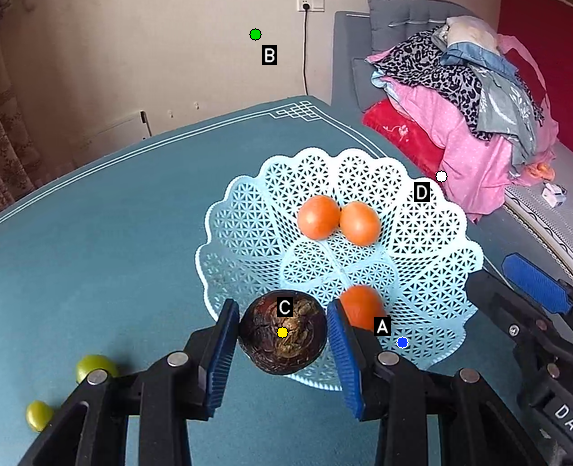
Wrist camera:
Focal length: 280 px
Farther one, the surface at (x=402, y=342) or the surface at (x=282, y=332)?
the surface at (x=402, y=342)

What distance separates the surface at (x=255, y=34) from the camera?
45.1 inches

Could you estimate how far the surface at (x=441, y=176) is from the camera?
43.8 inches

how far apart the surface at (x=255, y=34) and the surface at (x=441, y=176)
44.9 inches

